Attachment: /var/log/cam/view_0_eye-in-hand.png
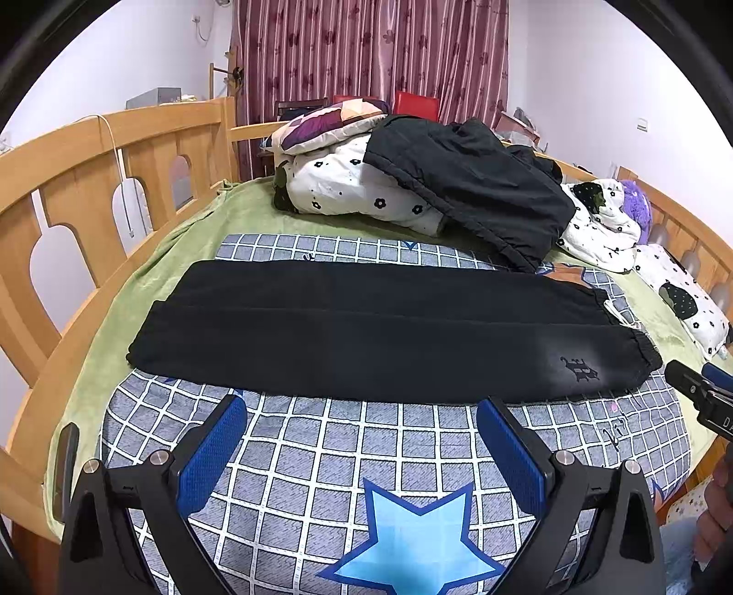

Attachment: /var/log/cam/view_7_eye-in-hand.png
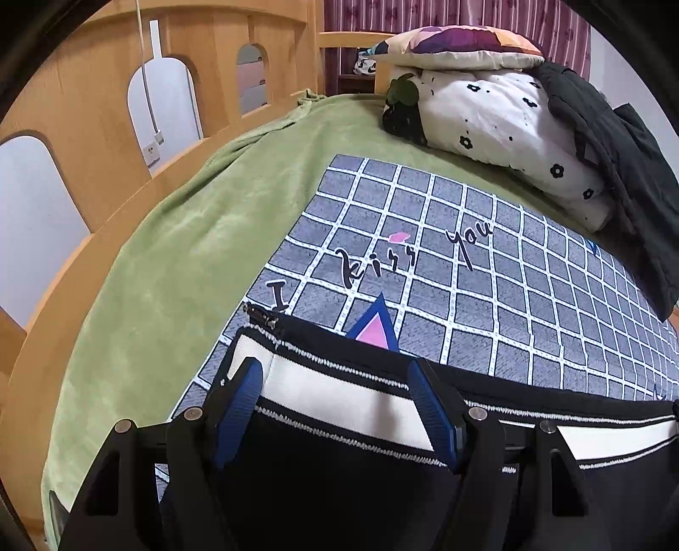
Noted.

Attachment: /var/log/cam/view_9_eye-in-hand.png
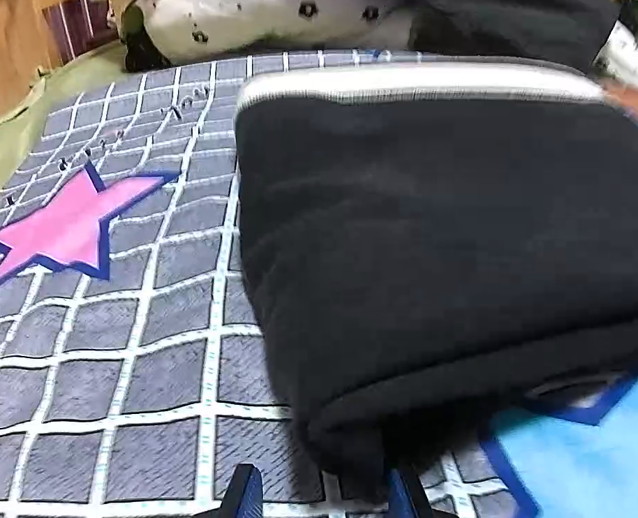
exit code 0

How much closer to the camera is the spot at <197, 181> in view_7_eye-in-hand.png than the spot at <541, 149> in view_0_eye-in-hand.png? 50.5 in.
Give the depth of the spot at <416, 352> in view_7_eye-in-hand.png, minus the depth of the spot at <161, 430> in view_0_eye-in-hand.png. -2.9 in.
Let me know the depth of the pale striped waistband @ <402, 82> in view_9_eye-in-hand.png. 11.4 in.
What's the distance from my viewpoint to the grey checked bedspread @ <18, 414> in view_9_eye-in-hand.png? 5.7 in.
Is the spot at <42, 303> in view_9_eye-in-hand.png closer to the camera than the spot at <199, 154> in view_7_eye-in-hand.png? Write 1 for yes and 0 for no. 1
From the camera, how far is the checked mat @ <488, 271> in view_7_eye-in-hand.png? 8.9 in.
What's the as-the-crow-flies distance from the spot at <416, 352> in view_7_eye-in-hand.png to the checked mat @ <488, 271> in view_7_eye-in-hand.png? 4.9 in.
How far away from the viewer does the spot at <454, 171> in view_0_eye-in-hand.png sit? 20.2 in.
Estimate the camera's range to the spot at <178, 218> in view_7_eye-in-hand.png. 10.7 in.
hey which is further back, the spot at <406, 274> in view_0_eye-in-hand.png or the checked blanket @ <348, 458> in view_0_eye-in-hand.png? The spot at <406, 274> in view_0_eye-in-hand.png.
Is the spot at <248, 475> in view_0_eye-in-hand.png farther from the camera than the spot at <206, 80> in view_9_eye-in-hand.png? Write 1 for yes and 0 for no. 0
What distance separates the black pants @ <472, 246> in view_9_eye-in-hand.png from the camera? 6.0 in.
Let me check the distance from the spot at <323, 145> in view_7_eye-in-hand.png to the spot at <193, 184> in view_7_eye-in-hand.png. 8.5 in.
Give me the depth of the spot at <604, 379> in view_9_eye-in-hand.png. 5.7 in.
